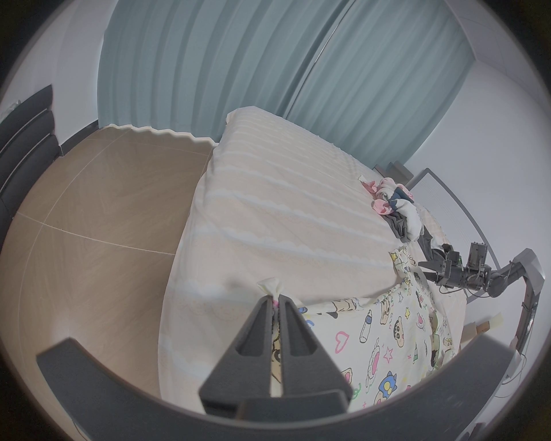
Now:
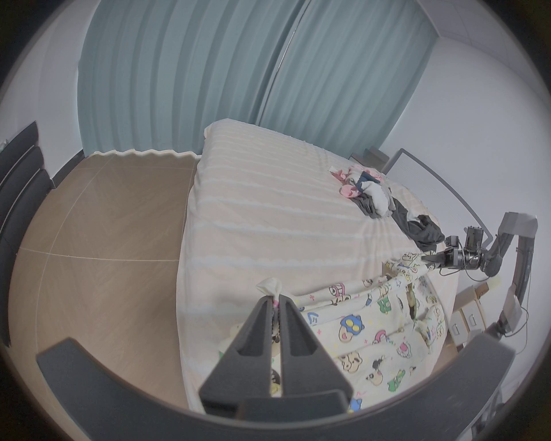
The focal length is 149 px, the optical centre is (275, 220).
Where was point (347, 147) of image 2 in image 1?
[373, 157]
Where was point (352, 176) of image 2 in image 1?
[385, 190]
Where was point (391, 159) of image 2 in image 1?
[415, 178]
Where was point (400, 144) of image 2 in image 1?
[426, 163]
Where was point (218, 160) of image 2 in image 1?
[240, 146]
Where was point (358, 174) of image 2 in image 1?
[391, 189]
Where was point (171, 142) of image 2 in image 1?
[190, 125]
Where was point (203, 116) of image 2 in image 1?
[227, 101]
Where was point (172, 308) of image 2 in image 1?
[162, 309]
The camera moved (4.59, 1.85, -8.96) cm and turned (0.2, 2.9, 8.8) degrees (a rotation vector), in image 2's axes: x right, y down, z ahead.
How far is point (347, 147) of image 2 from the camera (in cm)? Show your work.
In image 1: (373, 157)
Lens distortion: too large to triangulate
Estimated depth ≈ 162.8 cm
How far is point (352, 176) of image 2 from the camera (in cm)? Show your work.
In image 1: (385, 190)
Lens distortion: too large to triangulate
Estimated depth ≈ 66.0 cm
